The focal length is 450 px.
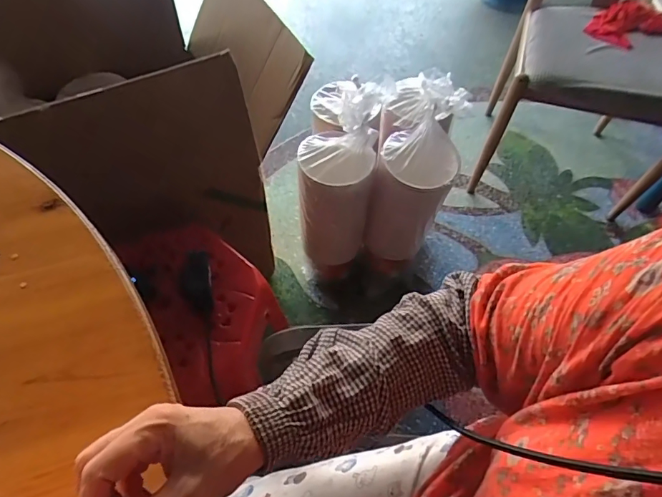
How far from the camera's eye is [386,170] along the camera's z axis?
896 mm

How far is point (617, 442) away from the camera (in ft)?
0.772

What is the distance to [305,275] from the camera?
4.188ft

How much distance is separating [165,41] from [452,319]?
997 mm

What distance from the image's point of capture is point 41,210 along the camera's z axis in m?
0.457

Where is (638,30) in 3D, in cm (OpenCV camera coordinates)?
(78.5, -55.6, 115.6)

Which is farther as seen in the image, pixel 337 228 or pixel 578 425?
pixel 337 228

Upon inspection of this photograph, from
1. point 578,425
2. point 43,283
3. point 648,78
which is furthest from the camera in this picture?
point 648,78

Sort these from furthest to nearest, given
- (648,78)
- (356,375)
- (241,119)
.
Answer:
(648,78), (241,119), (356,375)

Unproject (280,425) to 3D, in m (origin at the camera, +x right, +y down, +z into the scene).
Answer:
(-0.035, 0.120, 0.303)

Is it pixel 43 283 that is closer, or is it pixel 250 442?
pixel 250 442

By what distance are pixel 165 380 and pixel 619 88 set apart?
1.260m

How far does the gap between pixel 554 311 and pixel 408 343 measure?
0.116m

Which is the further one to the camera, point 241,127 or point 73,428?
point 241,127

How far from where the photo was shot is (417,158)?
917 mm

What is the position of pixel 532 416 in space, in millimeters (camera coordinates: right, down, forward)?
(138, 115, 310)

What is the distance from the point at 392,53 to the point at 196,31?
3.012 ft

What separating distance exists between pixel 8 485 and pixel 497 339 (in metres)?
0.378

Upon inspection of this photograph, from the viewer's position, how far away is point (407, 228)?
105.5cm

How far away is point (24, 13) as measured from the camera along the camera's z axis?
0.947 metres

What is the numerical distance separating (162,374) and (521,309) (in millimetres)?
291

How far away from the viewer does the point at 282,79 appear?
2.726 feet

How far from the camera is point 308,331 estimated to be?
50.3cm
